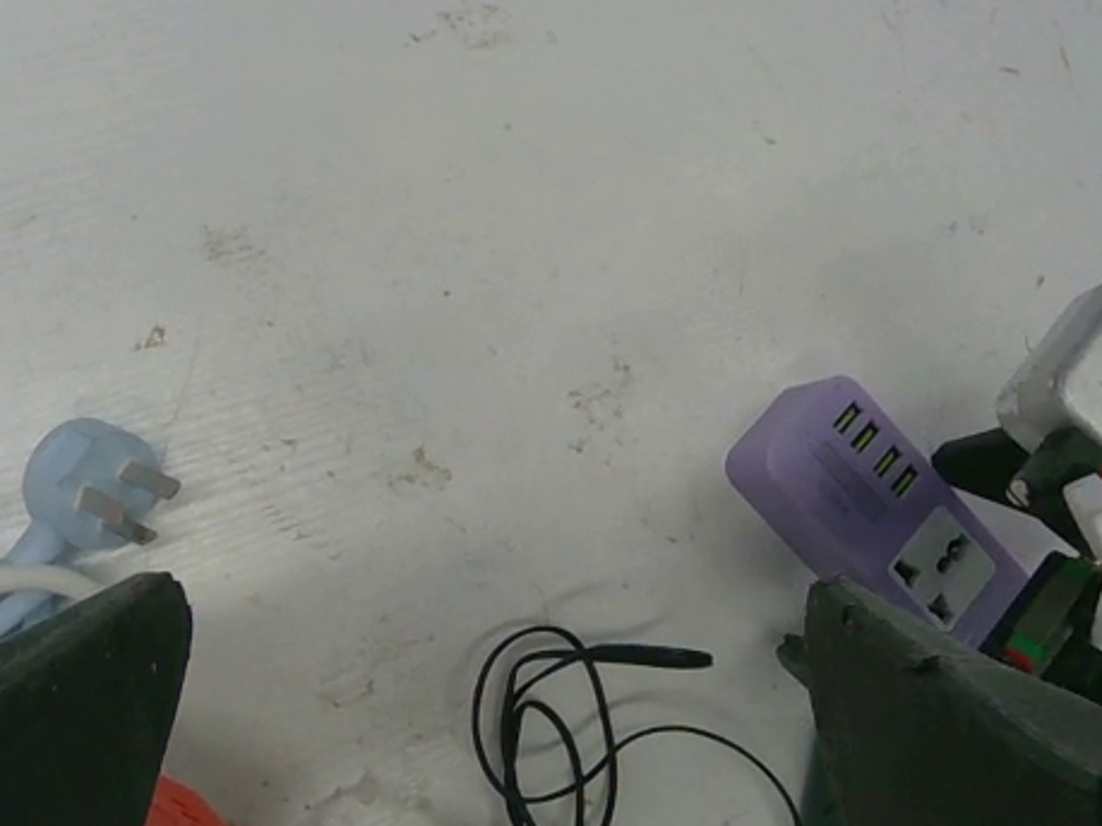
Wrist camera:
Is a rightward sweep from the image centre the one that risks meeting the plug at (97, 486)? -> no
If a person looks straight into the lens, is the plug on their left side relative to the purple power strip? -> no
